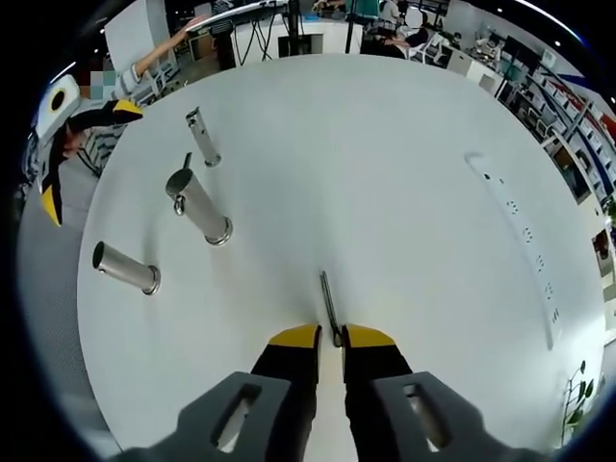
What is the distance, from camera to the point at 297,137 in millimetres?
200

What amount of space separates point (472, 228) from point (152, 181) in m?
0.353

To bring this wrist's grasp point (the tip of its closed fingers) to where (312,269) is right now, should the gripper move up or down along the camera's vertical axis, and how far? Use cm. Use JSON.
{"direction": "up", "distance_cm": 3.8}

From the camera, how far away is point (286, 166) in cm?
18.1

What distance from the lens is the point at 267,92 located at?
253 millimetres

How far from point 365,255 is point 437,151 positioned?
0.561 feet

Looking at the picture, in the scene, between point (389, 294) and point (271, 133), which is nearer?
point (389, 294)

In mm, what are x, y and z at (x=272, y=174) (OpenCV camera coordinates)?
(-43, -55, 176)

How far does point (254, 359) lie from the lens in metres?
0.112

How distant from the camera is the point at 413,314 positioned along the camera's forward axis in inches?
5.00

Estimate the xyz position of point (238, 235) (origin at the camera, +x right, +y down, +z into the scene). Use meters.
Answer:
(-0.064, 0.000, 0.149)

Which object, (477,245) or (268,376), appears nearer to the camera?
(268,376)

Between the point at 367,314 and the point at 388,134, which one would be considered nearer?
the point at 367,314

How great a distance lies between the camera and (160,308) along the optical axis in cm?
12.0

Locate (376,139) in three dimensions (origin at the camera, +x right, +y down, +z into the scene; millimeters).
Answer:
(63, -108, 204)

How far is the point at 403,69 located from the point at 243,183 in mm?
502

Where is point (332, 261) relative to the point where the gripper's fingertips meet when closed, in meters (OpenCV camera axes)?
(0.005, -0.044, 0.018)

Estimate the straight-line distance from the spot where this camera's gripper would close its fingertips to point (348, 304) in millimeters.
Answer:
22

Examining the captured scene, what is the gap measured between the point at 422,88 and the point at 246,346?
0.500 metres

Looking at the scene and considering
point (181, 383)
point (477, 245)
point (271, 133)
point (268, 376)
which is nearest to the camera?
point (268, 376)

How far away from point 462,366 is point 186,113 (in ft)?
1.569

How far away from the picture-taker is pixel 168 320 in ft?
0.383

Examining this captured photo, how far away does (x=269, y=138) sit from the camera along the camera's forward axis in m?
0.200

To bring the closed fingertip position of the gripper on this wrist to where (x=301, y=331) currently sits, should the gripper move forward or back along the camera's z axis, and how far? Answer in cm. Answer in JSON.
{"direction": "back", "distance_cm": 2.8}

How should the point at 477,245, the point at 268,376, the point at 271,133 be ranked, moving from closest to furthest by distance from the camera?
the point at 268,376 → the point at 477,245 → the point at 271,133

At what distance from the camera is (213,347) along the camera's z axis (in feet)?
0.368

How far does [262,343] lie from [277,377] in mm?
60
